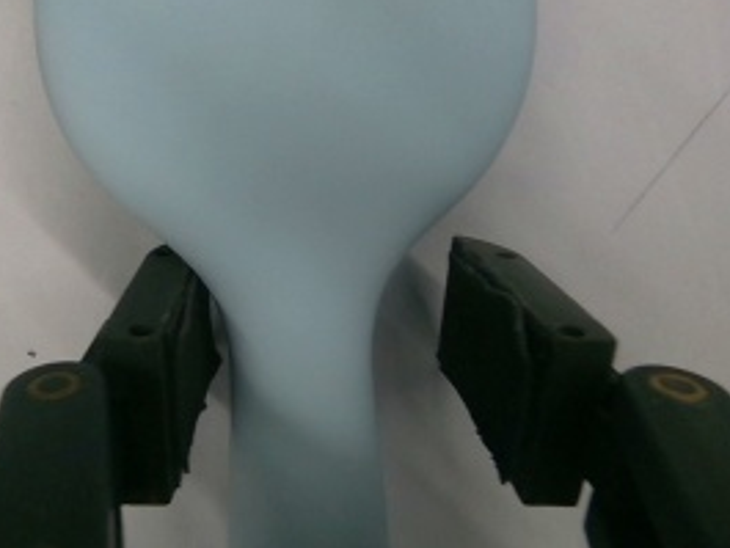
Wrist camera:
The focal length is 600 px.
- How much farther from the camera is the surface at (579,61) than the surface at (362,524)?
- Roughly 4.0 cm.
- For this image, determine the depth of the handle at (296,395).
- Roughly 8.1 cm.
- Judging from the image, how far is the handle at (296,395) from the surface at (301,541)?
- Roughly 2.0 cm.
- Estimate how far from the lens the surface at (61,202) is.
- Roughly 10.6 cm.
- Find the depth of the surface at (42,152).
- Roughly 10.6 cm.
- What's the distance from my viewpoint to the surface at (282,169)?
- Roughly 7.5 cm.
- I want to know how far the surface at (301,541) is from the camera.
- Roughly 8.1 cm.
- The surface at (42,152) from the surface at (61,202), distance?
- Roughly 1.0 cm.
